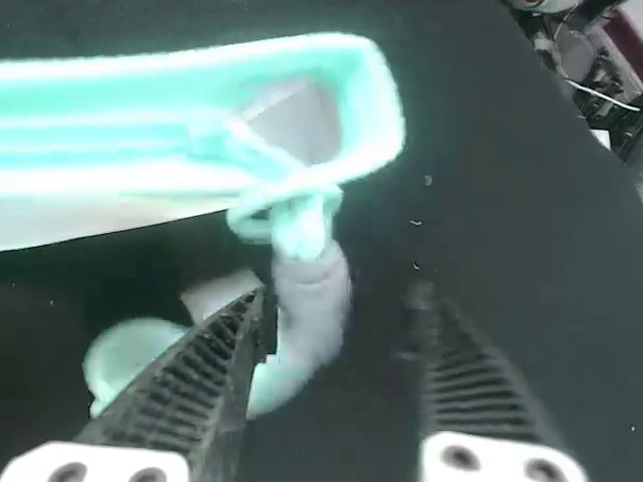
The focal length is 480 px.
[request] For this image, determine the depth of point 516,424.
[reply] About 0.090 meters from the camera.
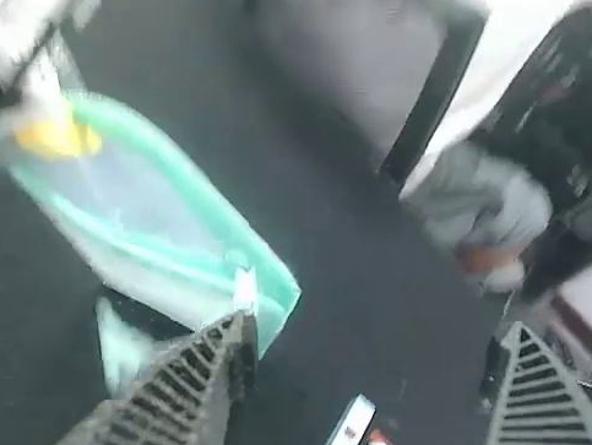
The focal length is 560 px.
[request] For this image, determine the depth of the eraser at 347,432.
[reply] About 0.391 meters from the camera.
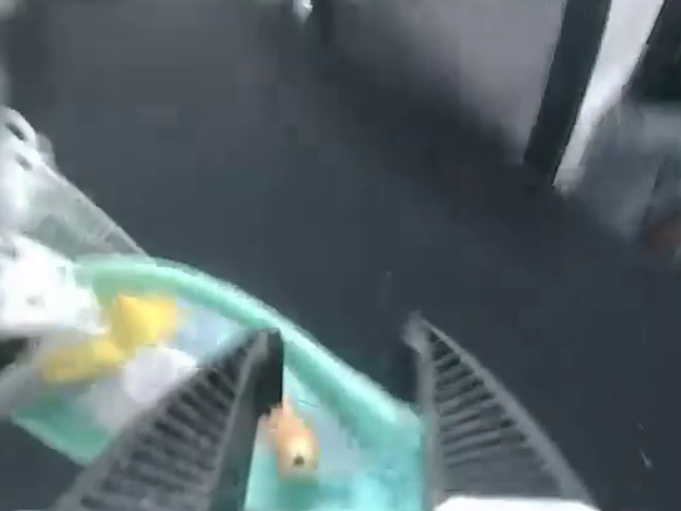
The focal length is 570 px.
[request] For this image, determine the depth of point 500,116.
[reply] About 0.625 meters from the camera.
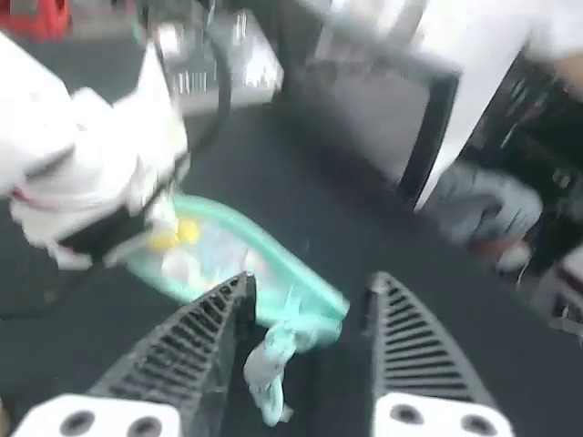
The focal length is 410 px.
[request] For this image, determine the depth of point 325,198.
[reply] About 0.487 meters from the camera.
